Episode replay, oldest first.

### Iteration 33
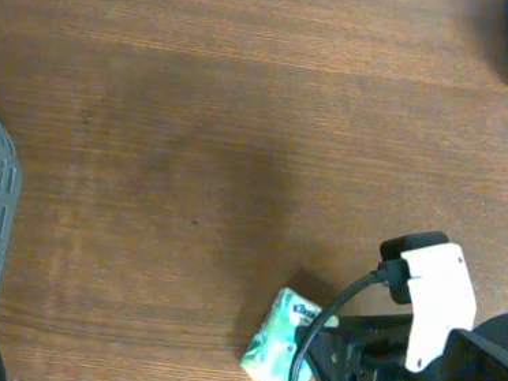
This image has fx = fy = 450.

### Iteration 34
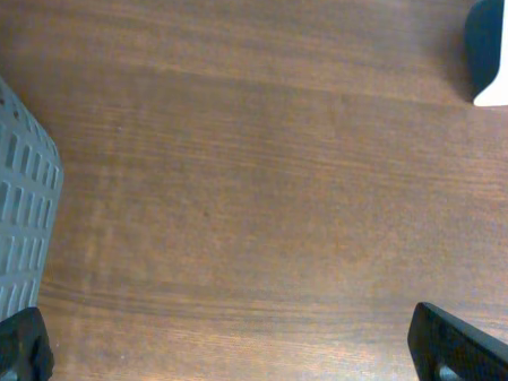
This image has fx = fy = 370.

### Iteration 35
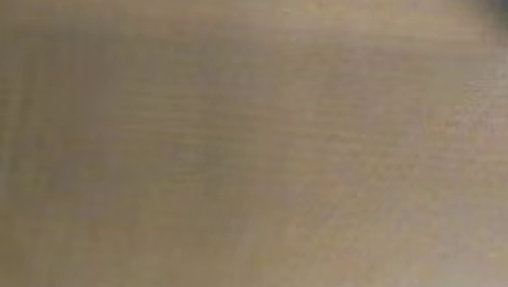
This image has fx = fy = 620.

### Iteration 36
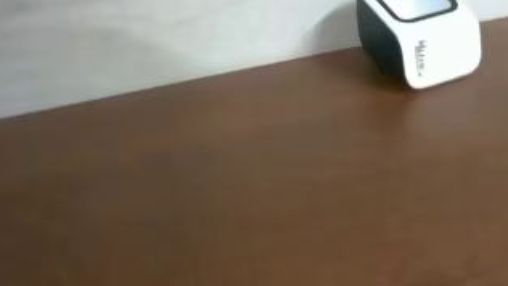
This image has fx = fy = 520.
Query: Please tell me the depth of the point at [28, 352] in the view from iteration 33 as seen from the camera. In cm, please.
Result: 35.9 cm
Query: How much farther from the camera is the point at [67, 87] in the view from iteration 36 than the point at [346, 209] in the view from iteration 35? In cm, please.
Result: 16.8 cm
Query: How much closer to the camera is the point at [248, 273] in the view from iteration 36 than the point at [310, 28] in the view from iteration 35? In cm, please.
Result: 16.0 cm
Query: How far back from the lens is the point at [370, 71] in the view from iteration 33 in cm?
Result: 44.1 cm
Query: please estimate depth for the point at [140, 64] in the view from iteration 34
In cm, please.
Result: 42.2 cm
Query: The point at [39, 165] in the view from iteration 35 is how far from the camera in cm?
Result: 44.6 cm
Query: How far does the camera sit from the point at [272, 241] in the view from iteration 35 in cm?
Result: 45.1 cm
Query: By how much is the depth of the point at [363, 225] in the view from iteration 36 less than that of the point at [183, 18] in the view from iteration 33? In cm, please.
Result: 6.9 cm
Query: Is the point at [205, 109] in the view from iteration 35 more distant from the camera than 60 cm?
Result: no
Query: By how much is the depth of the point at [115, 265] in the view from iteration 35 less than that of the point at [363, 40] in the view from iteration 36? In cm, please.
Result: 15.5 cm
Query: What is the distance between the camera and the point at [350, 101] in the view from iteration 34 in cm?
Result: 43.8 cm
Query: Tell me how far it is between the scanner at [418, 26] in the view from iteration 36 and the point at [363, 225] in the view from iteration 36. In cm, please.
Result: 23.0 cm
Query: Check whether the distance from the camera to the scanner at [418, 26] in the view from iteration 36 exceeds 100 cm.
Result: no
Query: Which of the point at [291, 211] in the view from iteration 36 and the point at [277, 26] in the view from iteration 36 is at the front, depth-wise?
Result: the point at [291, 211] in the view from iteration 36
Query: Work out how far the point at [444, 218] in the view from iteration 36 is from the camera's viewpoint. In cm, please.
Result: 35.6 cm
